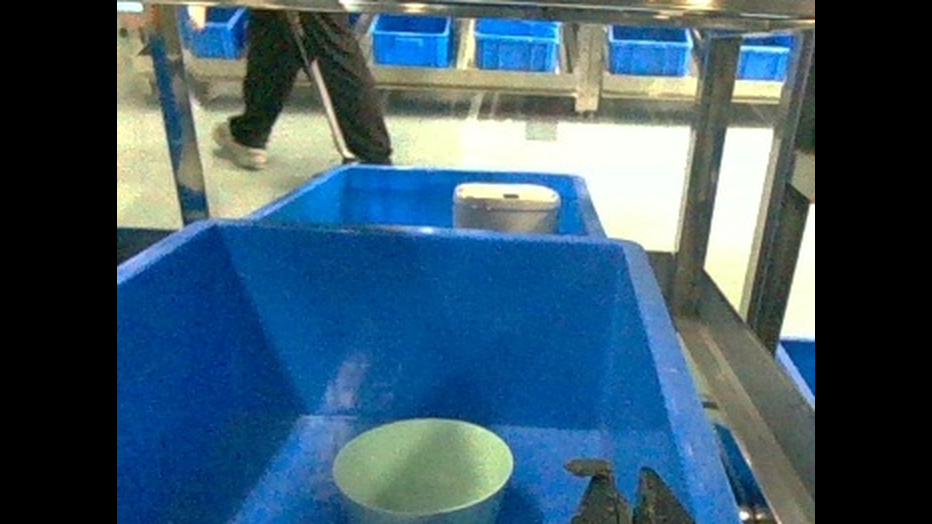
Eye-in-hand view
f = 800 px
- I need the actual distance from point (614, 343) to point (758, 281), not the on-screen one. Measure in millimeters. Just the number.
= 477
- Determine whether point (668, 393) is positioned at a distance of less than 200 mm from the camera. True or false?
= False
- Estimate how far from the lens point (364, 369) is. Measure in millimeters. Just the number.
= 672
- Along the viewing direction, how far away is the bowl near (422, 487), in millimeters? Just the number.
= 572
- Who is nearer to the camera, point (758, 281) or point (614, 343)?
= point (614, 343)
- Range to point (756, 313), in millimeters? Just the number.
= 1022
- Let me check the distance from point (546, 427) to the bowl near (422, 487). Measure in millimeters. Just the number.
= 138
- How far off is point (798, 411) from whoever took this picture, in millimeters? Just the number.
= 686
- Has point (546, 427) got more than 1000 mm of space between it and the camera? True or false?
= False
